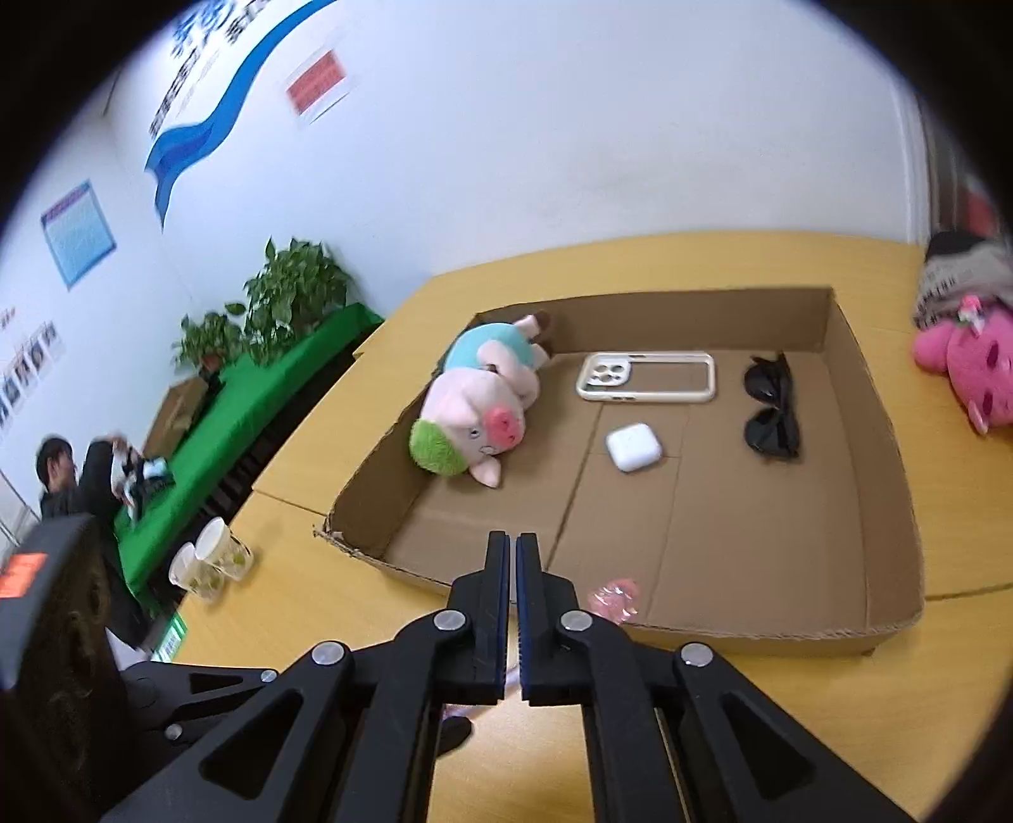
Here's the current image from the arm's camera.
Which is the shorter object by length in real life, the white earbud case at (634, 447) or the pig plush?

white earbud case

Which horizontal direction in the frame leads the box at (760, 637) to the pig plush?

left

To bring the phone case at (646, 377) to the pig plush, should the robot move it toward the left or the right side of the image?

left

